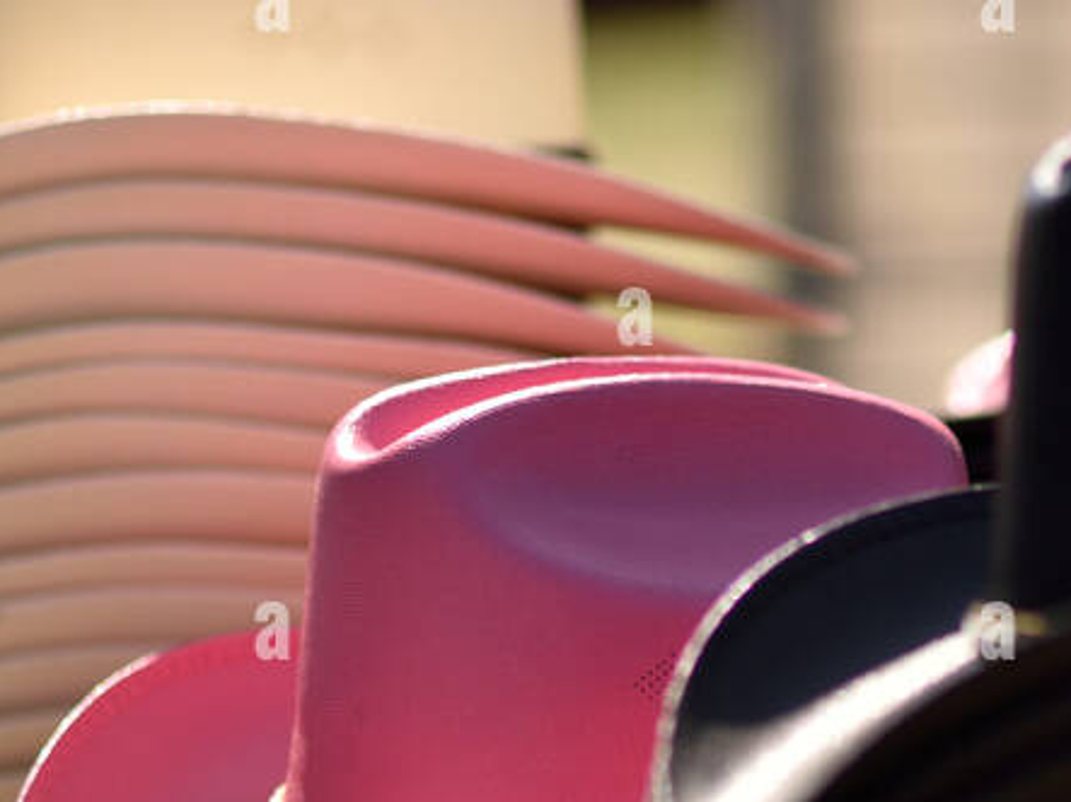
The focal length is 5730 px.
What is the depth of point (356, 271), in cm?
160.8
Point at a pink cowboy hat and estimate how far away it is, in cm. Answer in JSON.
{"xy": [424, 689], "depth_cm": 144.1}
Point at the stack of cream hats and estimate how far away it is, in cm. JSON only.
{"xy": [3, 551], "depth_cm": 163.2}
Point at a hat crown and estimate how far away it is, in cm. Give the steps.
Pixel: (552, 585)
Edge pixels: (281, 786), (847, 390)
Span in the image = √((847 − 281)² + (786 − 390)²) = 691 px
True span ≈ 17.4 cm
Distance from the camera = focal length × true span / span in the image = 5730 × 17.4 / 691 = 144.3 cm
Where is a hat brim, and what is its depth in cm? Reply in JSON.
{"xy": [134, 141], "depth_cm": 158.0}
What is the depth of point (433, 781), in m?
1.45
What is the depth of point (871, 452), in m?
1.50
